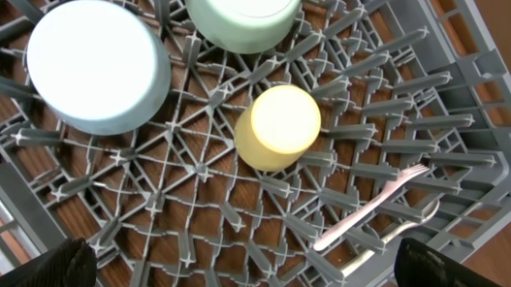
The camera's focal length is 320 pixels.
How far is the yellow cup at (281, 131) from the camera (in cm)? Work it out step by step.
True size ≈ 5.8 cm
Edge pixels: (252, 102), (302, 153)
Apparent size = sqrt((302 - 252)^2 + (153 - 102)^2) = 71 px
Depth = focal length * true size / apparent size = 320 * 5.8 / 71 = 26.1 cm
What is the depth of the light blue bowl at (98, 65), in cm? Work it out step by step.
True size ≈ 9.9 cm
Edge pixels: (54, 110), (142, 22)
Apparent size = sqrt((142 - 54)^2 + (110 - 22)^2) = 124 px
Depth = focal length * true size / apparent size = 320 * 9.9 / 124 = 25.5 cm
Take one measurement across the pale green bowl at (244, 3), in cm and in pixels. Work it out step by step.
True size ≈ 10.5 cm
Edge pixels: (187, 11), (298, 11)
Apparent size = 298 - 187 = 111 px
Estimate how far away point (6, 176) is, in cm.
28.3
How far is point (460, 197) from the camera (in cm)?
38.7
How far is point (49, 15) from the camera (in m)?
0.24
